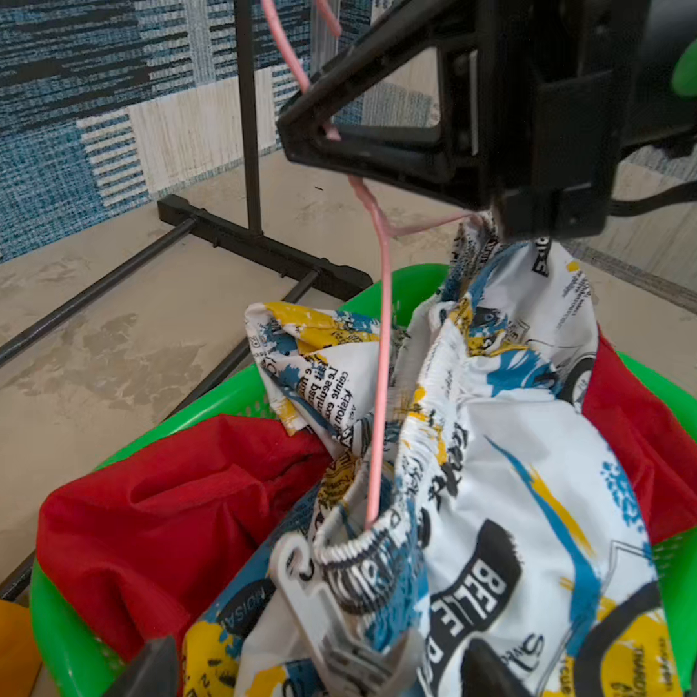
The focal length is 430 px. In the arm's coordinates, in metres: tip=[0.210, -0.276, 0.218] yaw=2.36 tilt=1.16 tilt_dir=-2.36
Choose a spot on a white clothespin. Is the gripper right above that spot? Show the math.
White clothespin: pixel (349, 661)
Where the gripper would land: (319, 653)
Error right in the image ≈ 0.008 m
Error up in the image ≈ -0.003 m
Image right, in the arm's axes = (cos(yaw), sin(yaw)) = (cos(2.36), sin(2.36)) = (-0.710, 0.704)
Image up, in the arm's axes = (-sin(yaw), cos(yaw)) = (-0.704, -0.710)
Move = error right · image right + error up · image up = 0.008 · (-0.710, 0.704) + (-0.003) · (-0.704, -0.710) = (-0.004, 0.008) m
New position = tip + move = (0.210, -0.276) + (-0.004, 0.008) = (0.206, -0.268) m
Distance to move = √((-0.004)² + 0.008²) = 0.009 m
Lined up (within 0.02 m)? 0.009 < 0.02, so yes
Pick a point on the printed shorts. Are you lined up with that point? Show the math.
Printed shorts: pixel (493, 468)
Where the gripper would land: (319, 653)
Error right in the image ≈ 0.075 m
Error up in the image ≈ 0.068 m
Image right, in the arm's axes = (cos(yaw), sin(yaw)) = (cos(2.36), sin(2.36)) = (-0.710, 0.704)
Image up, in the arm's axes = (-sin(yaw), cos(yaw)) = (-0.704, -0.710)
Move = error right · image right + error up · image up = 0.075 · (-0.710, 0.704) + 0.068 · (-0.704, -0.710) = (-0.101, 0.005) m
New position = tip + move = (0.210, -0.276) + (-0.101, 0.005) = (0.109, -0.271) m
Distance to move = √((-0.101)² + 0.005²) = 0.101 m
Lined up (within 0.02 m)? 0.101 ≥ 0.02, so no
